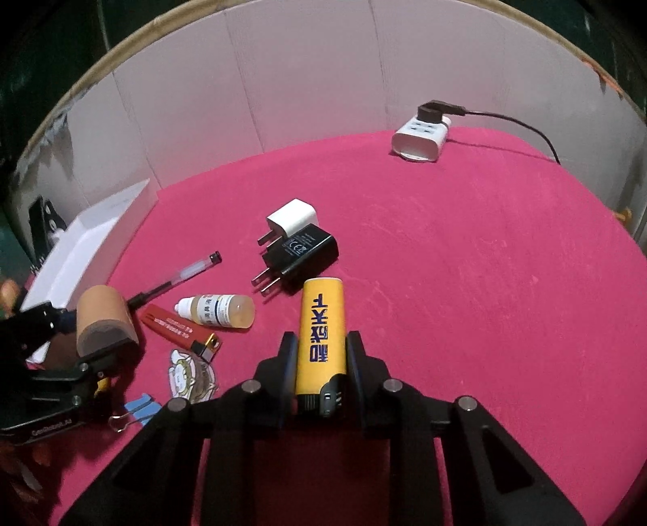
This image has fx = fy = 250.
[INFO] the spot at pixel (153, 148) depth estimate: 29.9 cm
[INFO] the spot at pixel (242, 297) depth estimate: 14.4 cm
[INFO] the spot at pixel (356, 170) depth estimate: 25.4 cm
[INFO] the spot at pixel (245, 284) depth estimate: 17.5 cm
